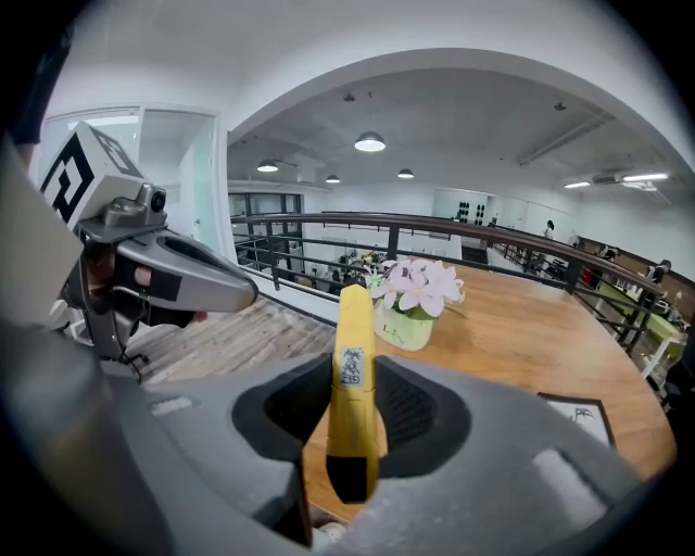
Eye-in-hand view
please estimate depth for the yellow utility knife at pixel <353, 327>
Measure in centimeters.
11.3 centimeters
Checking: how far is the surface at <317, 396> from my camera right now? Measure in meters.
0.083 meters
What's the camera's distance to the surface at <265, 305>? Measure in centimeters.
174.1 centimeters
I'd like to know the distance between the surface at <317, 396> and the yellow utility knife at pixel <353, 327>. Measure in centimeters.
5.1 centimeters
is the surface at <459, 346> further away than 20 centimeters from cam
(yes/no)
yes
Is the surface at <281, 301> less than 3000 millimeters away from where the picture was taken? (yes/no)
yes
